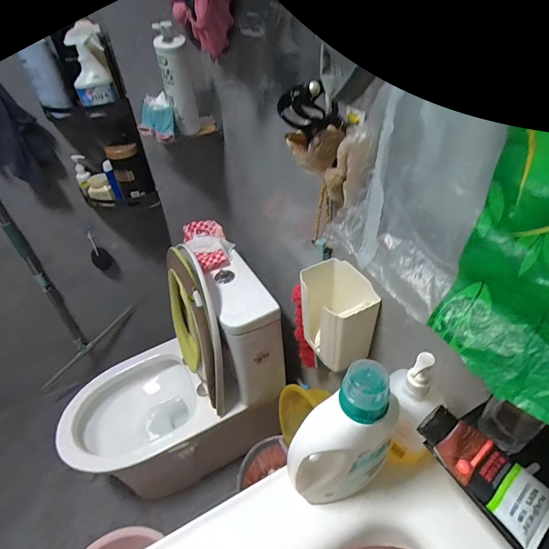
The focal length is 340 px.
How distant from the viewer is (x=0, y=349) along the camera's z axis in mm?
1200

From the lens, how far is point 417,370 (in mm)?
394

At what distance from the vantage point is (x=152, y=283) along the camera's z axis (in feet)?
4.844

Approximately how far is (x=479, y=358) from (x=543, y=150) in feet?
0.351

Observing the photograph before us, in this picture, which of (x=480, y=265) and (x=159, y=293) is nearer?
(x=480, y=265)

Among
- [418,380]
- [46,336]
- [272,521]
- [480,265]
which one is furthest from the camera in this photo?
[46,336]

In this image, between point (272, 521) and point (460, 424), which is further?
point (272, 521)

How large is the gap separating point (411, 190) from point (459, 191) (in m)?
0.028

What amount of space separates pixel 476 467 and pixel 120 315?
1390 mm

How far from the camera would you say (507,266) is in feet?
0.561

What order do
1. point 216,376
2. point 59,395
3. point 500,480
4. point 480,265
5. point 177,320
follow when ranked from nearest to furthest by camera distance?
1. point 480,265
2. point 500,480
3. point 216,376
4. point 177,320
5. point 59,395

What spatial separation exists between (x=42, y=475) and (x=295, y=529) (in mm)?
1210

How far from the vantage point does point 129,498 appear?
45.29 inches

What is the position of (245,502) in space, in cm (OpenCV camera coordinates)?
(-4.1, 32.2, 47.9)

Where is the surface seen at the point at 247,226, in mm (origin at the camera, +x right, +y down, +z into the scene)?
(-86, -155, 1097)

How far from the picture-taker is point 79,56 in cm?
90.3

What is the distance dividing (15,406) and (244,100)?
1459mm

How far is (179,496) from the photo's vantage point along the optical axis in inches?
45.98

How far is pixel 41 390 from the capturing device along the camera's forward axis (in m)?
1.400

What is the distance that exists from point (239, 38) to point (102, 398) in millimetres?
1105

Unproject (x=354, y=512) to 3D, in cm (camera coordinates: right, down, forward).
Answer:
(11.0, 33.0, 47.1)

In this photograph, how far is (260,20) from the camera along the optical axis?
0.835 m

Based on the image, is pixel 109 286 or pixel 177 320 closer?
pixel 177 320
